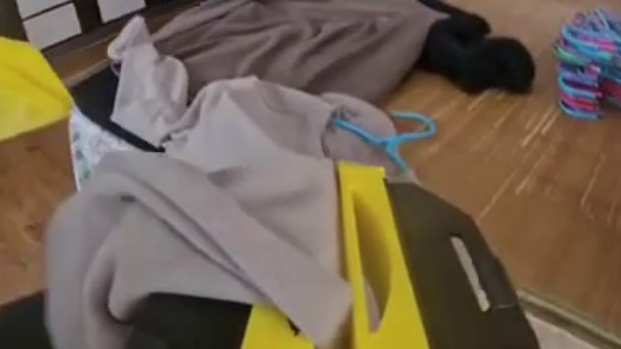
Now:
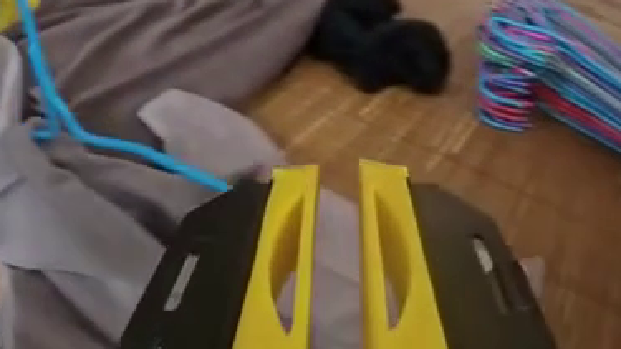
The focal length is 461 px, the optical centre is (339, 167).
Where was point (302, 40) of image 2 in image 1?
[414, 56]
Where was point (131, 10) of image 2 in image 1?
[268, 38]
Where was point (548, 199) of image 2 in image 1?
[618, 164]
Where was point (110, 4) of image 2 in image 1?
[247, 34]
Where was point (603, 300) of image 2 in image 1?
out of view
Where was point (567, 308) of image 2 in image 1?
out of view
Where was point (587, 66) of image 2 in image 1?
out of view
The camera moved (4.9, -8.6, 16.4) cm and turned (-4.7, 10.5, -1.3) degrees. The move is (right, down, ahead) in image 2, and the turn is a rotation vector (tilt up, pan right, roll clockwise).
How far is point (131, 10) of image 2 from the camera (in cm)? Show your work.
Match in image 1: (268, 38)
Lens distortion: too large to triangulate
Depth ≈ 73.4 cm
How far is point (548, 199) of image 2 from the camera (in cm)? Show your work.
Match in image 1: (618, 164)
Lens distortion: too large to triangulate
Depth ≈ 51.5 cm
